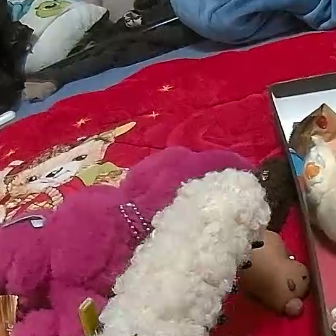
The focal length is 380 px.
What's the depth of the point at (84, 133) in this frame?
Around 524 mm.
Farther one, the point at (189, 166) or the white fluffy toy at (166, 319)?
I think the point at (189, 166).
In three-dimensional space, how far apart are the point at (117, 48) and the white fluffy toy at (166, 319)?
That's roughly 919 mm.
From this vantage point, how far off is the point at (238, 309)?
185 mm.
